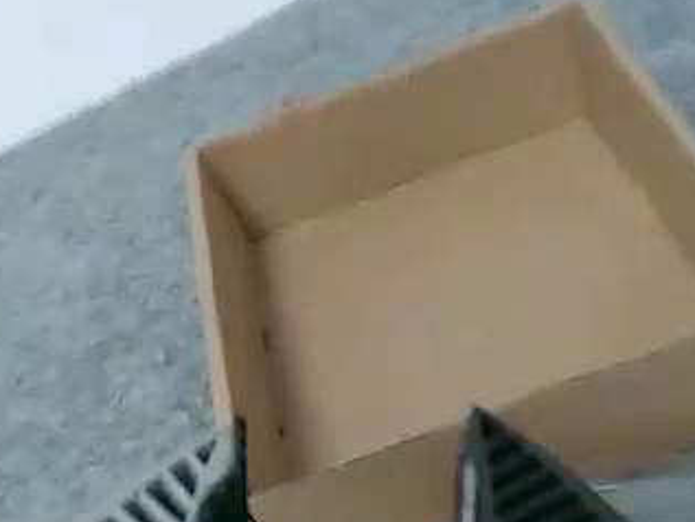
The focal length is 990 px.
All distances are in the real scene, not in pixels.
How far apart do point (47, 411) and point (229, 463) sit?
0.29m

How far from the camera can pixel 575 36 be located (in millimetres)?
370

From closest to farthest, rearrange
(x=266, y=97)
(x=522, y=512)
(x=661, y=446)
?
(x=522, y=512) → (x=661, y=446) → (x=266, y=97)

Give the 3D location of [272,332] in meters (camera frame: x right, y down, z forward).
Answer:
(-0.028, 0.027, 0.377)

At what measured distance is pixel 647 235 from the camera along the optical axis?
0.35 metres

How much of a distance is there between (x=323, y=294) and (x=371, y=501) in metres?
0.12

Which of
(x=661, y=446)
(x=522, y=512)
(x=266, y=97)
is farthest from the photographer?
(x=266, y=97)

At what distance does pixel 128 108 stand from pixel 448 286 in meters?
0.22

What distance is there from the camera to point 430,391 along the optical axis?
0.33m

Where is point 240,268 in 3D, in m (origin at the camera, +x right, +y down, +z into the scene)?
(-0.041, 0.003, 0.377)

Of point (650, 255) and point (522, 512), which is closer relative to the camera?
point (522, 512)

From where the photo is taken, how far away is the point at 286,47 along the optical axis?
1.650 ft

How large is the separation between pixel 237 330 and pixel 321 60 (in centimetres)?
19.3

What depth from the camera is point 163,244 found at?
42.4 centimetres

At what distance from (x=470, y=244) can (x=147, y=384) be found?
0.13 metres

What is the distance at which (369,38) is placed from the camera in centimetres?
49.0

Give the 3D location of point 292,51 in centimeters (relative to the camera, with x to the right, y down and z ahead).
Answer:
(-2.8, -10.5, 49.9)

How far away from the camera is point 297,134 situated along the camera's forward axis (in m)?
0.38

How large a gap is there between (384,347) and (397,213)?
0.07m

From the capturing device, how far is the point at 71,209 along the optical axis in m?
0.46

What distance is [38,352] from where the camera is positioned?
0.41 metres

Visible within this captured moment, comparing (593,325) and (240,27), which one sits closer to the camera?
(593,325)
